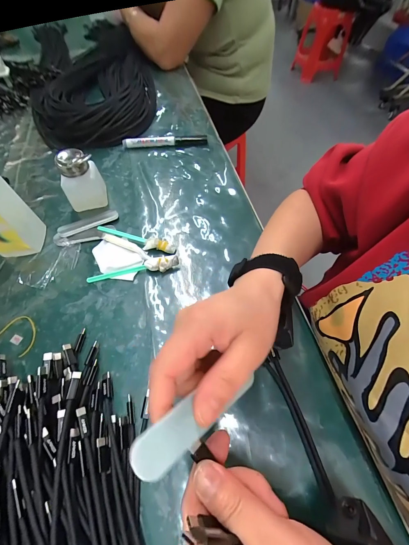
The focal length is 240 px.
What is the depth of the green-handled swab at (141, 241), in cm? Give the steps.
Endpoints: (97, 230), (175, 246)
Physical size ≈ 11.3 cm
Apparent size = √((175 - 97)² + (246 - 230)²) = 80 px
Distance from the camera = focal length × physical size / apparent size = 240 × 11.3 / 80 = 33.9 cm
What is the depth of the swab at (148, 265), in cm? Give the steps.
Endpoints: (87, 278), (178, 264)
Physical size ≈ 12.3 cm
Apparent size = √((178 - 87)² + (278 - 264)²) = 92 px
Distance from the camera = focal length × physical size / apparent size = 240 × 12.3 / 92 = 32.1 cm
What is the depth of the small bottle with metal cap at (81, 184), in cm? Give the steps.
Endpoints: (74, 148), (89, 210)
Physical size ≈ 9.5 cm
Apparent size = √((89 - 74)² + (210 - 148)²) = 64 px
Distance from the camera = focal length × physical size / apparent size = 240 × 9.5 / 64 = 35.6 cm
